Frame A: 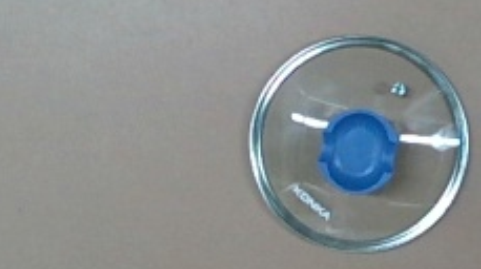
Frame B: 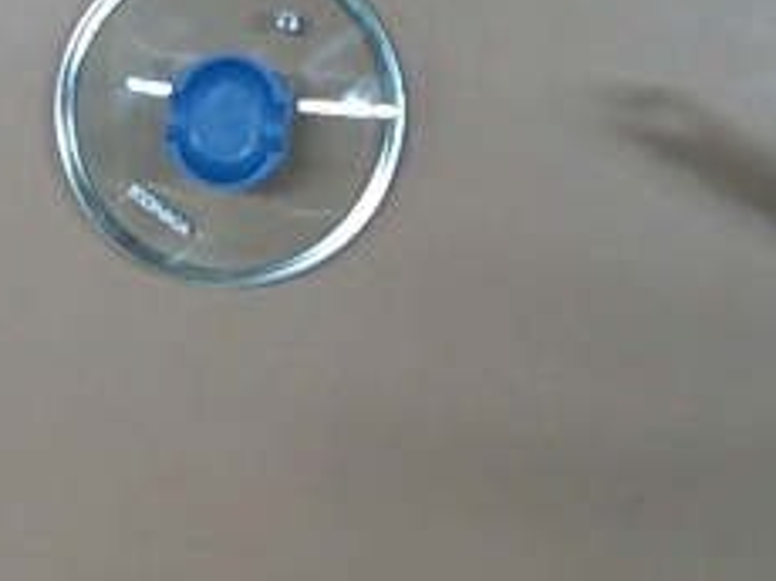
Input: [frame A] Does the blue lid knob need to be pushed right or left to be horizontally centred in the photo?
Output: Left
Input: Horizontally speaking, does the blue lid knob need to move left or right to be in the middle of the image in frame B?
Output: Right
